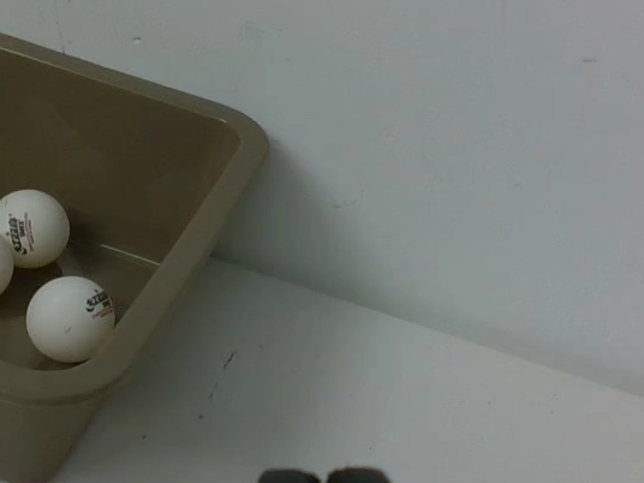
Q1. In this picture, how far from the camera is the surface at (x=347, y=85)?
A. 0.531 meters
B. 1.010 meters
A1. A

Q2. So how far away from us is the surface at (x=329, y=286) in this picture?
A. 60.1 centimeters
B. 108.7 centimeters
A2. A

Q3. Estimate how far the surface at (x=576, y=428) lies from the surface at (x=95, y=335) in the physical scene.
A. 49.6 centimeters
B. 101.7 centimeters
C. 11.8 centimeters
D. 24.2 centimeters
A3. D

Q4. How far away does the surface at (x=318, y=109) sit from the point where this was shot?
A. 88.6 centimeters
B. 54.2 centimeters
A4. B

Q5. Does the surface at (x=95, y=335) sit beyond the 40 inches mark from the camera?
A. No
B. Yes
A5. A

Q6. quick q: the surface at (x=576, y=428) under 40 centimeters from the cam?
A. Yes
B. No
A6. B

